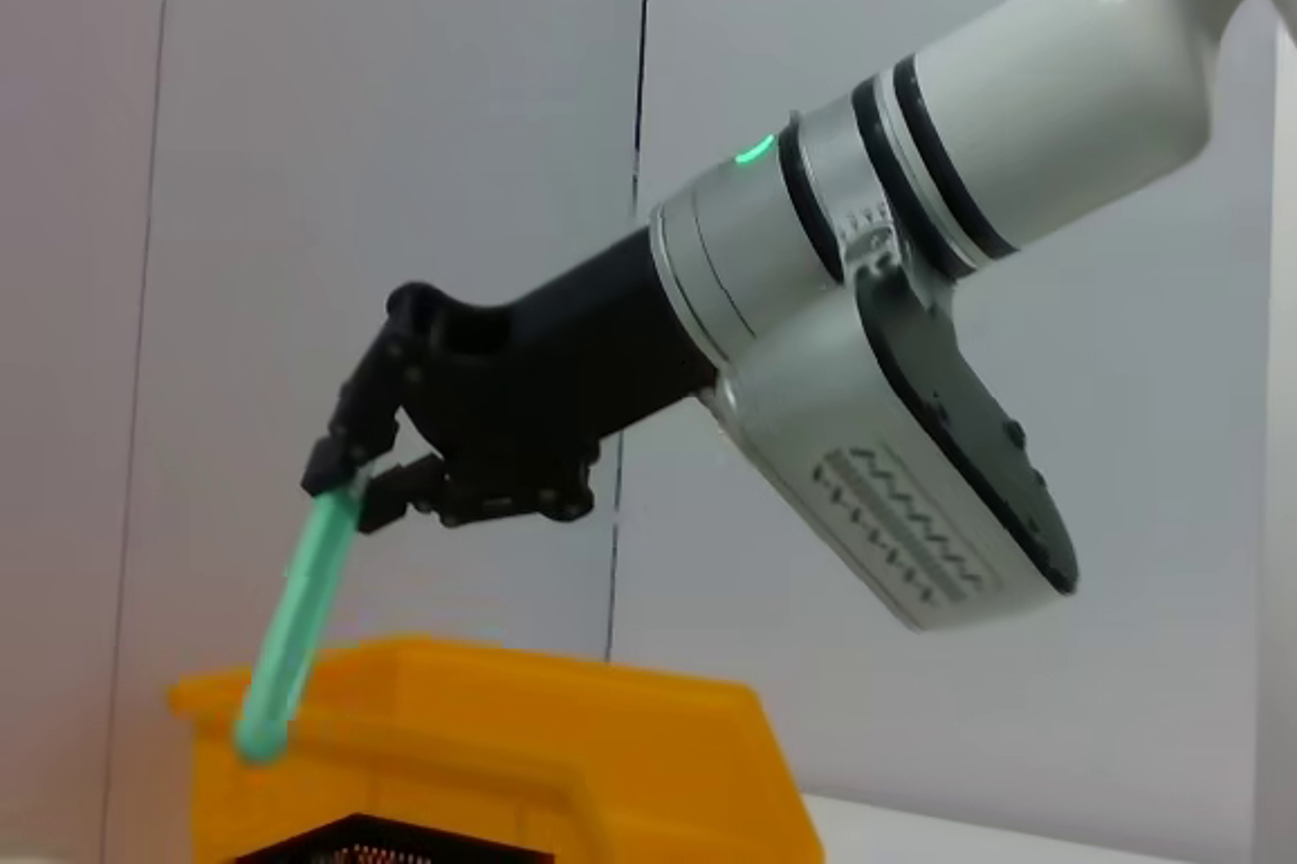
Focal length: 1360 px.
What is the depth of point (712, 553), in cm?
88.5
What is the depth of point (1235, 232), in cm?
79.1
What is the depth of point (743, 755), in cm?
55.3
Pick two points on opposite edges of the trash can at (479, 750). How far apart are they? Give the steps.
Physical span ≈ 22.5 cm
Edges: (191, 750), (779, 750)
Apparent span = 779 − 191 = 588 px
